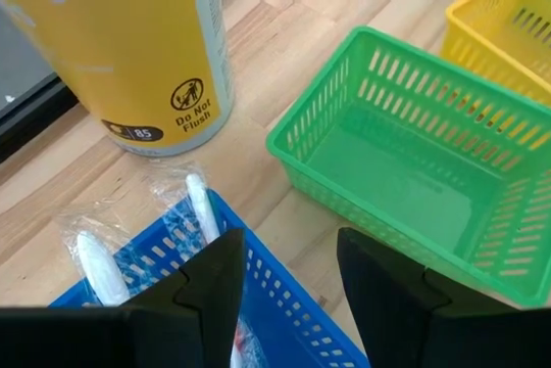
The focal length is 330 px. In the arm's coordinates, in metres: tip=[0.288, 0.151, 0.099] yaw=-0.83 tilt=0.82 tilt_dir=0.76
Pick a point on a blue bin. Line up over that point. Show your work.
Blue bin: at (284, 313)
Spot straight below the gripper: (287, 276)
Gap right in the image ~ -0.002 m
Gap up in the image ~ -0.012 m
Image right, in the arm's axes = (cos(yaw), sin(yaw)) = (cos(-0.83), sin(-0.83)) = (0.675, -0.738)
Image up, in the arm's axes = (-sin(yaw), cos(yaw)) = (0.738, 0.675)
Move = gap right * image right + gap up * image up = -0.002 * (0.675, -0.738) + (-0.012) * (0.738, 0.675) = (-0.010, -0.007) m
Goal = tip + move = (0.288, 0.151) + (-0.010, -0.007) = (0.278, 0.144) m
Length of the move = sqrt((-0.010)**2 + (-0.007)**2) = 0.012 m
Lined up before the move (within 0.02 m)? 0.012 < 0.02, so yes
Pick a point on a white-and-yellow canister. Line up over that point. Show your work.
White-and-yellow canister: at (154, 71)
Spot straight below the gripper: (287, 276)
Gap right in the image ~ -0.067 m
Gap up in the image ~ 0.096 m
Image right, in the arm's axes = (cos(yaw), sin(yaw)) = (cos(-0.83), sin(-0.83)) = (0.675, -0.738)
Image up, in the arm's axes = (-sin(yaw), cos(yaw)) = (0.738, 0.675)
Move = gap right * image right + gap up * image up = -0.067 * (0.675, -0.738) + 0.096 * (0.738, 0.675) = (0.026, 0.114) m
Goal = tip + move = (0.288, 0.151) + (0.026, 0.114) = (0.314, 0.265) m
Length of the move = sqrt(0.026**2 + 0.114**2) = 0.117 m
Lined up before the move (within 0.02 m)? 0.117 >= 0.02, so no
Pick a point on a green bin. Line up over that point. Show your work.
Green bin: at (435, 184)
Spot straight below the gripper: (287, 276)
Gap right in the image ~ 0.107 m
Gap up in the image ~ 0.073 m
Image right, in the arm's axes = (cos(yaw), sin(yaw)) = (cos(-0.83), sin(-0.83)) = (0.675, -0.738)
Image up, in the arm's axes = (-sin(yaw), cos(yaw)) = (0.738, 0.675)
Move = gap right * image right + gap up * image up = 0.107 * (0.675, -0.738) + 0.073 * (0.738, 0.675) = (0.126, -0.030) m
Goal = tip + move = (0.288, 0.151) + (0.126, -0.030) = (0.414, 0.121) m
Length of the move = sqrt(0.126**2 + (-0.030)**2) = 0.130 m
Lined up before the move (within 0.02 m)? 0.130 >= 0.02, so no
